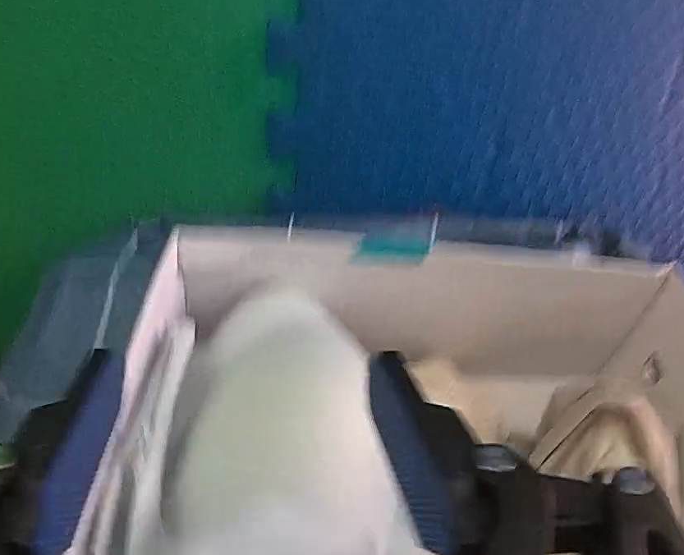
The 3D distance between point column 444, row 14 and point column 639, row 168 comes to 25.9 centimetres.
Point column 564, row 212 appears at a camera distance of 45.1 centimetres.
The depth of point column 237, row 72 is 33.0 centimetres.
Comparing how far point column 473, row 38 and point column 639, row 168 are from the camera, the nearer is point column 473, row 38.
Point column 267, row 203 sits 41.8 centimetres from the camera.
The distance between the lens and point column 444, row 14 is 30.8 centimetres.
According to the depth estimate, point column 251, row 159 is 38.5 centimetres from the camera.
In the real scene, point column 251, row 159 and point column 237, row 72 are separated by 7.6 centimetres, point to point.
